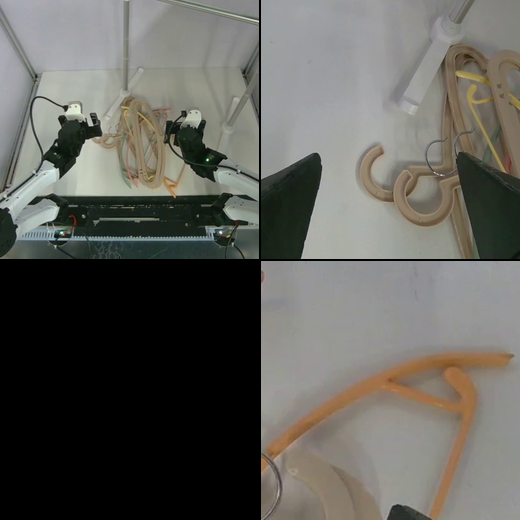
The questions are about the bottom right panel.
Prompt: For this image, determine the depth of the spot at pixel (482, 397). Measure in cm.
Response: 35.2cm or so.

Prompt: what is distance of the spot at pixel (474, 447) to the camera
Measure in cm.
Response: Close to 33.5cm.

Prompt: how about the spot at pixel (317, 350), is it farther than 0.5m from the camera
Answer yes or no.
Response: No.

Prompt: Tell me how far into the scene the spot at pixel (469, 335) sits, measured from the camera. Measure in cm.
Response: Around 37.1cm.

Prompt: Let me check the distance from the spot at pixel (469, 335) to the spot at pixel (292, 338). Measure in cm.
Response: Somewhere around 11.4cm.

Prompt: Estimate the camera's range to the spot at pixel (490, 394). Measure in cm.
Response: Roughly 35.4cm.

